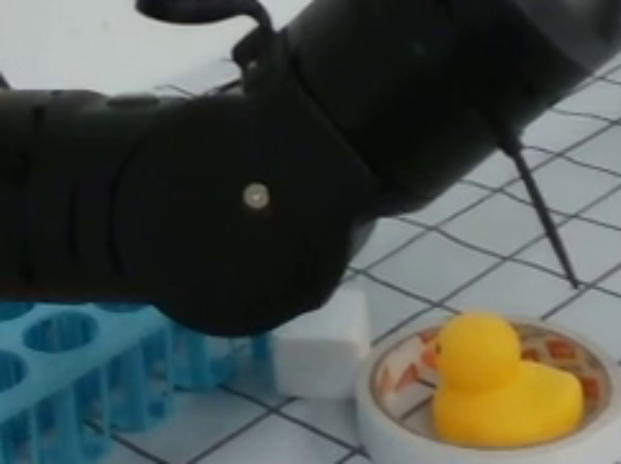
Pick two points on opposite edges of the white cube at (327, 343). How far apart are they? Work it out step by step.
Actual span ≈ 3.4 cm
Opposite edges: (273, 343), (368, 343)
Span in the image = 368 − 273 = 95 px
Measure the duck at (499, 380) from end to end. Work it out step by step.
Actual span ≈ 4.7 cm
Opposite edges: (440, 380), (578, 380)
Span in the image = 578 − 440 = 138 px
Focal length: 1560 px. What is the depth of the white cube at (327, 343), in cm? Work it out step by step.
Depth = focal length × actual span / span in the image = 1560 × 3.4 / 95 = 55.8 cm
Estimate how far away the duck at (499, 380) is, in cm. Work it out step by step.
Depth = focal length × actual span / span in the image = 1560 × 4.7 / 138 = 53.1 cm
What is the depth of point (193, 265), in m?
0.393
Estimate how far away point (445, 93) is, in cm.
37.5
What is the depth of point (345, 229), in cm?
38.5
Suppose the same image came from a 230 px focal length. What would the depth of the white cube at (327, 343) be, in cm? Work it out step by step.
Depth = focal length × actual span / span in the image = 230 × 3.4 / 95 = 8.2 cm
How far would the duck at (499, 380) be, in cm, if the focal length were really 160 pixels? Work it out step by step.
Depth = focal length × actual span / span in the image = 160 × 4.7 / 138 = 5.4 cm
